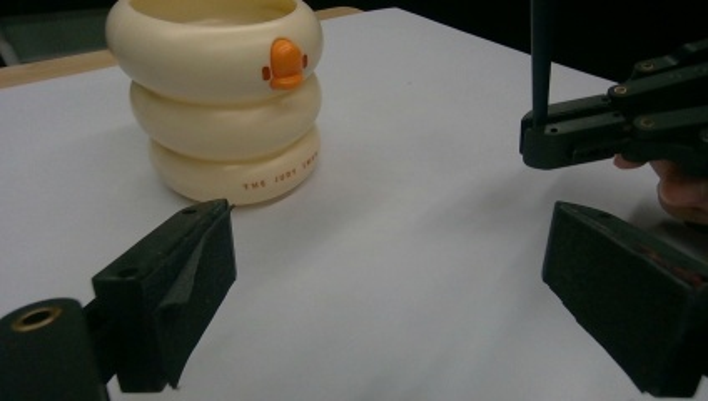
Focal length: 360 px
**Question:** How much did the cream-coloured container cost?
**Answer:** Can't tell from the photo.

**Question:** the depth at pixel (164, 333)?
**Answer:** 6.4 centimetres

**Question:** Next: pixel (553, 87) or the holder at (226, 101), which is closer to the camera?
**Answer:** the holder at (226, 101)

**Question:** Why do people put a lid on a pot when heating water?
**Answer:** A lid keeps heat in, so the water boils sooner.

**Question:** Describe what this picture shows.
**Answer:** A cream container with stacked rounded rings and an orange beak sits on a white surface, with dark gripper jaws in the foreground and another dark gripper holding a thin dark stick on the right.

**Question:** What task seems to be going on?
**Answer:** Possibly putting a stick-like object into a container.

**Question:** does pixel (658, 311) sit further than 15 centimetres away from the lens
**Answer:** no

